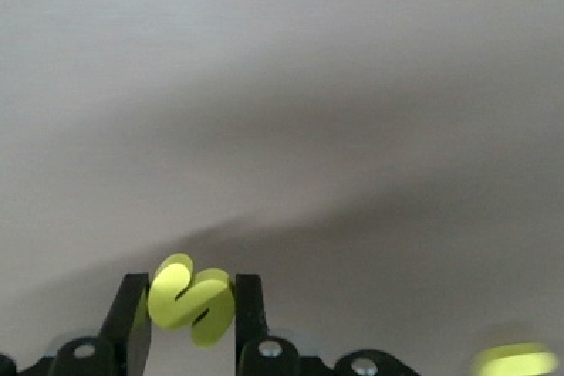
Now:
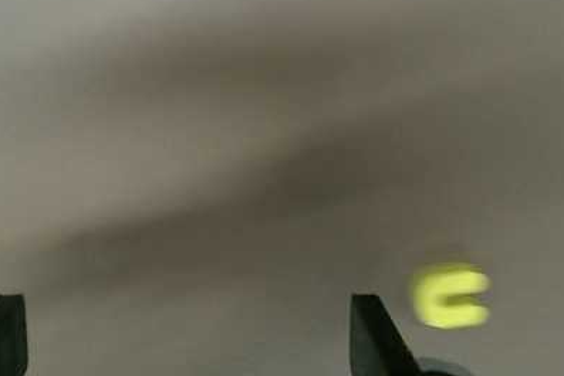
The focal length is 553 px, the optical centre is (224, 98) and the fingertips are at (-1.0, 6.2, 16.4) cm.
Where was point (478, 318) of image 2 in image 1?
out of view
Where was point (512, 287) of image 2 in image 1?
out of view
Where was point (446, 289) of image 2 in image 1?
[512, 372]
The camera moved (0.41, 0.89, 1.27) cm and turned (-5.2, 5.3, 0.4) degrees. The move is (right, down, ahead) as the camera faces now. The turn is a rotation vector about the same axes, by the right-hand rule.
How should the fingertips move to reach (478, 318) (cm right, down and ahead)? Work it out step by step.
Match in image 1: out of view, so can't triangulate
Depth ≈ 21.4 cm
Right of the camera = (x - centre x) × depth / focal length = (478 - 224) × 21.4 / 553 = 9.8 cm
Down from the camera = (y - centre y) × depth / focal length = (318 - 98) × 21.4 / 553 = 8.5 cm
From the fingertips = (right, down, depth) - fingertips = (9.8, 8.5, 21.4) - (-1.0, 6.2, 16.4) = (10.8, 2.3, 5.0) cm
Would closing now pinch that exact spot? no
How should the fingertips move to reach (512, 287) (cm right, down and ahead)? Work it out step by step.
Match in image 1: out of view, so can't triangulate
Depth ≈ 22.0 cm
Right of the camera ≈ 11.6 cm
Down from the camera ≈ 7.6 cm
From the fingertips = (right, down, depth) - fingertips = (11.6, 7.6, 22.0) - (-1.0, 6.2, 16.4) = (12.6, 1.4, 5.6) cm
Would closing now pinch that exact spot? no
